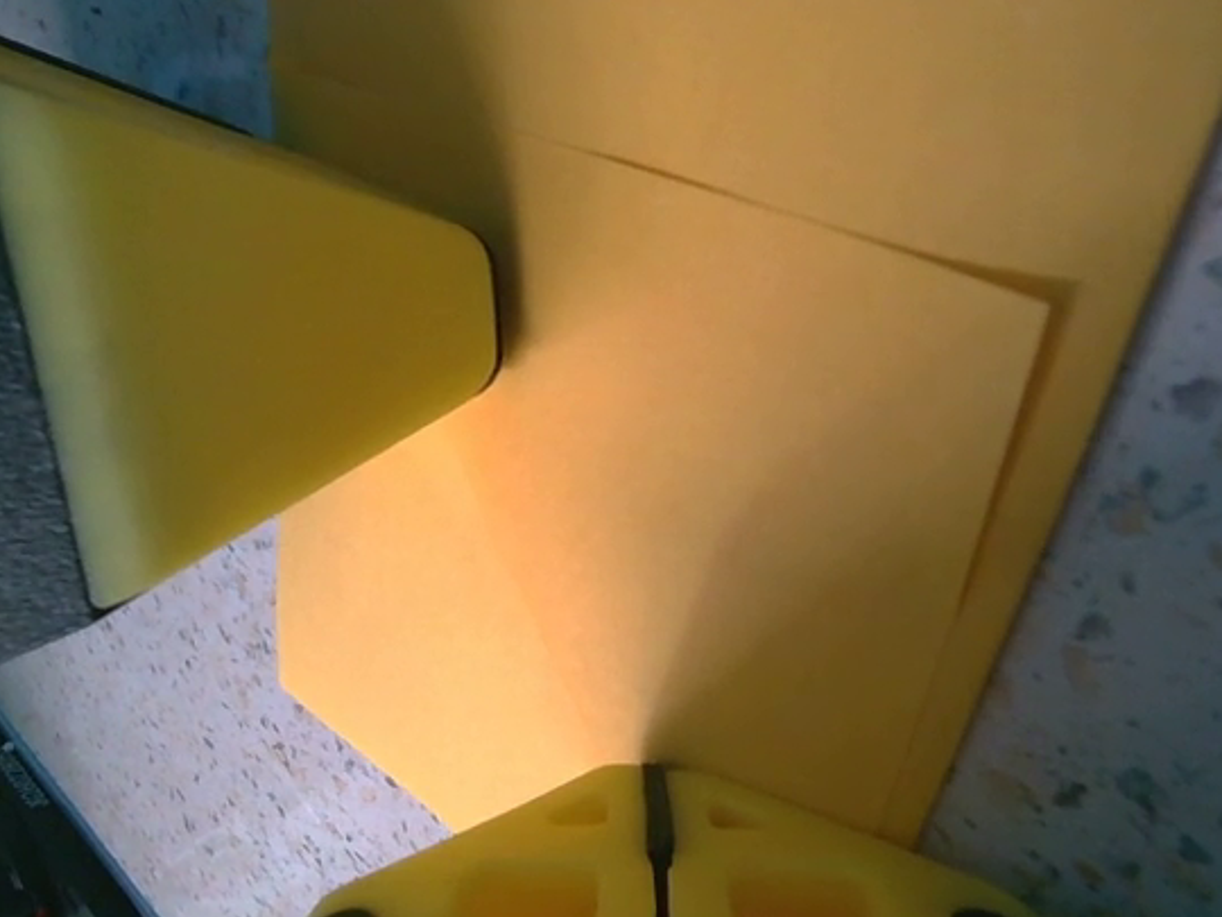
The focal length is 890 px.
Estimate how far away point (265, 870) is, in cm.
19.1
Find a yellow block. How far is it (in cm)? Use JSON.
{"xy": [247, 320], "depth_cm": 6.4}
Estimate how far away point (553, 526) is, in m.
0.090
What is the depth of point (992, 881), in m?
0.071
